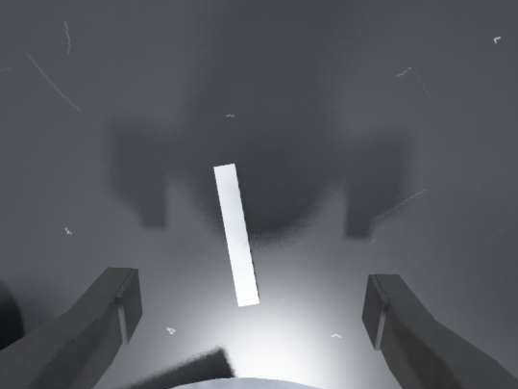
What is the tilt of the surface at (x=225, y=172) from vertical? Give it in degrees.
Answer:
90
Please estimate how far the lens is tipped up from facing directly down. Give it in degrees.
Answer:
1
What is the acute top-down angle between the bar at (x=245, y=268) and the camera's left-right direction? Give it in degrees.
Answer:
80
